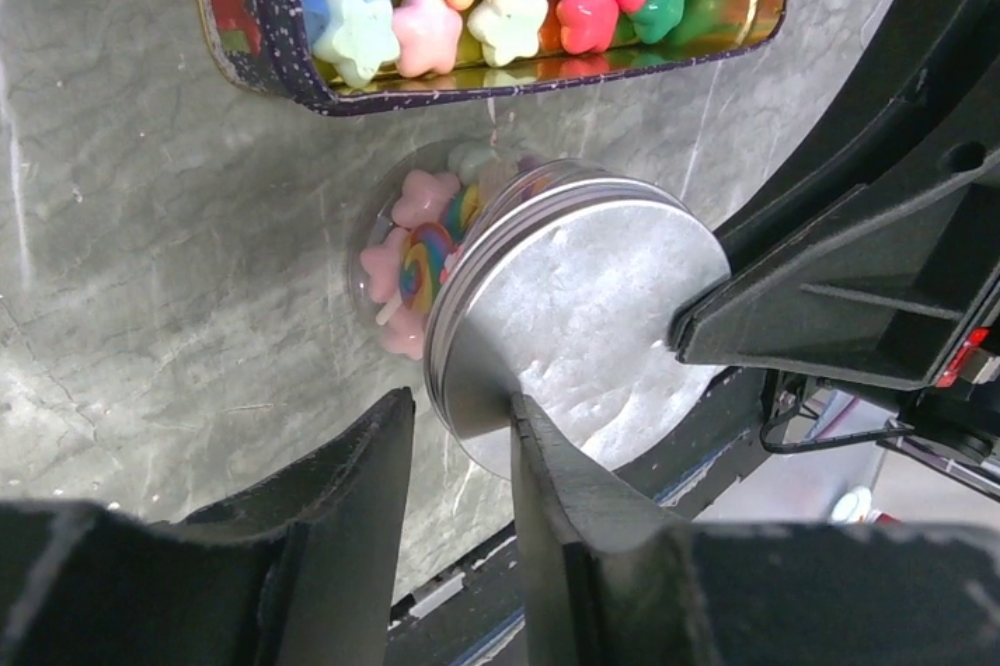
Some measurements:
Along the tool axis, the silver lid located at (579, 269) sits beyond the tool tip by 0.016 m.
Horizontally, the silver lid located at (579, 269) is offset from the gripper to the right.
